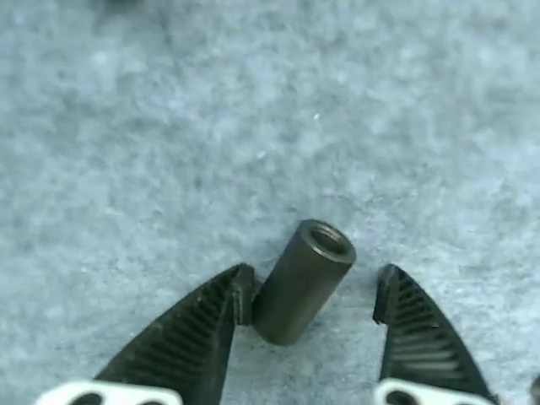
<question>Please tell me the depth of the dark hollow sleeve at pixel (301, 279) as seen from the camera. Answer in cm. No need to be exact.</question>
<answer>Depth: 10 centimetres.</answer>
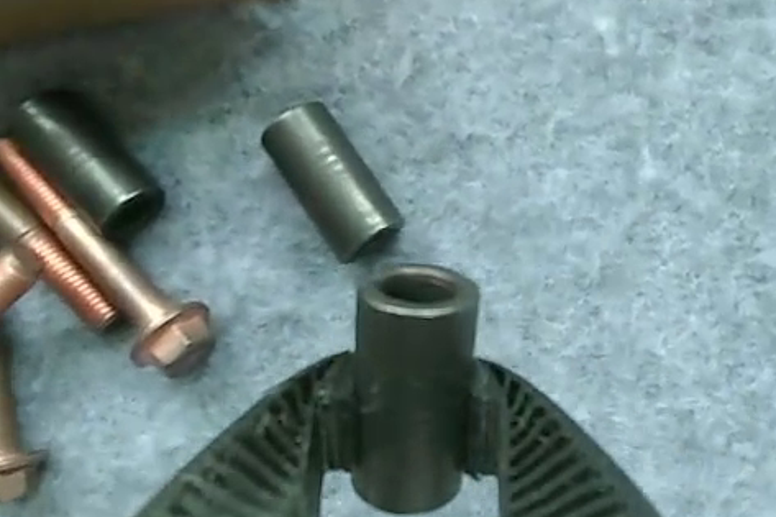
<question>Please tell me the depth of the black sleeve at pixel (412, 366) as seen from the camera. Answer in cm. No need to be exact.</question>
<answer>Depth: 11 centimetres.</answer>
